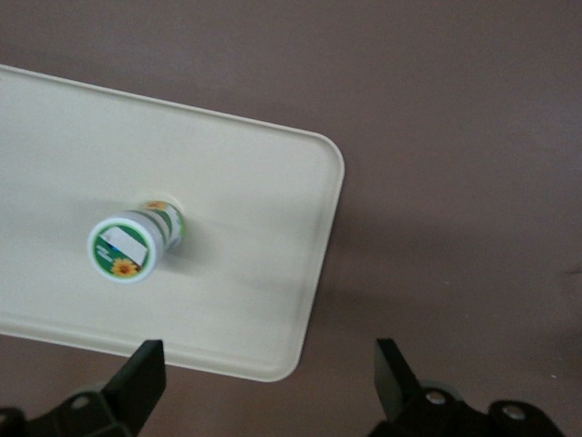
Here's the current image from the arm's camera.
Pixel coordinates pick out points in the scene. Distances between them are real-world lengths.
1. Based on this photo, what's the distance between pixel <26, 70> and pixel <120, 288>? No need to be exact.
Estimated: 22 cm.
2. Please tell me the depth of pixel <26, 70> as seen from the camera. No need to be exact.
Depth: 32 cm.
3. From the viewpoint of this shot, is pixel <120, 288> under 65 cm away? True or false?
True
4. Which is nearer in depth, pixel <305, 56> or pixel <453, 280>?
Closer: pixel <305, 56>
5. Pixel <282, 423> or pixel <42, 61>, farther from camera?
It's pixel <282, 423>.
6. In this picture, how far from the camera is pixel <237, 276>? No need to be exact.
37 cm from the camera.
7. how far pixel <42, 61> from pixel <453, 280>
No need to be exact.
They're about 45 cm apart.
